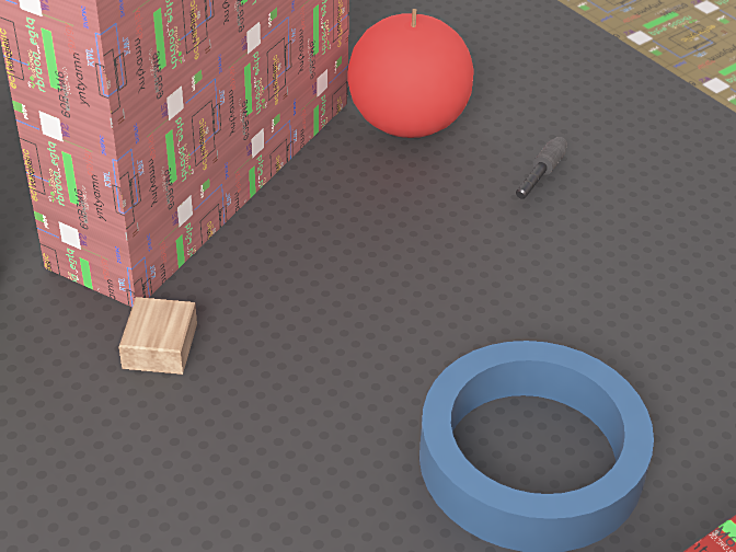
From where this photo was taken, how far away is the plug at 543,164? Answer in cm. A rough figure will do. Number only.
73

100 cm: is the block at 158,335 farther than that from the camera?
no

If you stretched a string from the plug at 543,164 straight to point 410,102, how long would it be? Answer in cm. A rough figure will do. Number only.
8

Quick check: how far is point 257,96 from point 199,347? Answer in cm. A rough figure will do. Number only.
14

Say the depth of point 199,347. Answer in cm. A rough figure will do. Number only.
63

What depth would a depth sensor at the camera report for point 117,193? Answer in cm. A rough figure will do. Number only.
60

